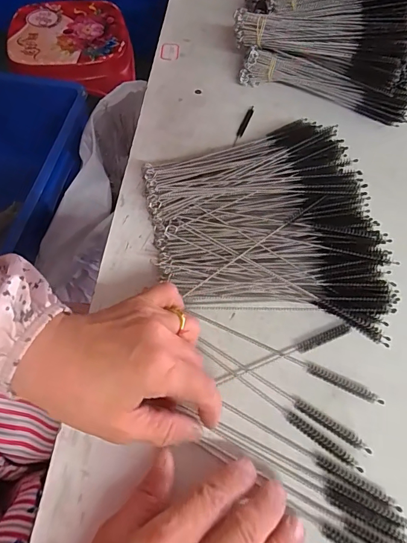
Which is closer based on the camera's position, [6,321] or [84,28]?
[6,321]

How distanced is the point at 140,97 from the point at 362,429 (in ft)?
2.018

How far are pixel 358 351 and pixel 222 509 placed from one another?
150 mm

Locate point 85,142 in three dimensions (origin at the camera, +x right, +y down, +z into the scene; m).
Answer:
(-0.202, -0.223, 0.636)

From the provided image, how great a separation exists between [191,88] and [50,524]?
0.431m

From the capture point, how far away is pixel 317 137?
374 mm

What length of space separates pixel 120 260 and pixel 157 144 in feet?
0.486

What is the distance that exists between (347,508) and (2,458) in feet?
0.851

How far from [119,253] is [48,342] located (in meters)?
0.127

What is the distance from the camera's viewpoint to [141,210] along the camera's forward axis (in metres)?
0.381

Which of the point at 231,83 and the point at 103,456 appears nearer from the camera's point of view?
the point at 103,456

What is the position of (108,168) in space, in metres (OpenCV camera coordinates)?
(-0.173, -0.190, 0.688)

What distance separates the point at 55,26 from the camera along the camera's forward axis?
0.830 metres

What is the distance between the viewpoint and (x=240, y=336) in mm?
338

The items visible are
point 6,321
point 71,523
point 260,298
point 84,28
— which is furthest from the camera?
point 84,28

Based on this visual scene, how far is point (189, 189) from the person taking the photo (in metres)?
0.364

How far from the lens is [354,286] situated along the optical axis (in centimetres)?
33.9

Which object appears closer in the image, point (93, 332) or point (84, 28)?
point (93, 332)

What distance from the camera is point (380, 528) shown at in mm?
291

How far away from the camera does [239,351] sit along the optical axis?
1.089ft

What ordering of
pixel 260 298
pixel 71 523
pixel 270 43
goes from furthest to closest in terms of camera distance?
1. pixel 270 43
2. pixel 260 298
3. pixel 71 523

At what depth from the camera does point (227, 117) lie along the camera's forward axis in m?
0.442

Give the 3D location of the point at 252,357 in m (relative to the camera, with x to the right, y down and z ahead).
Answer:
(0.037, 0.060, 0.330)
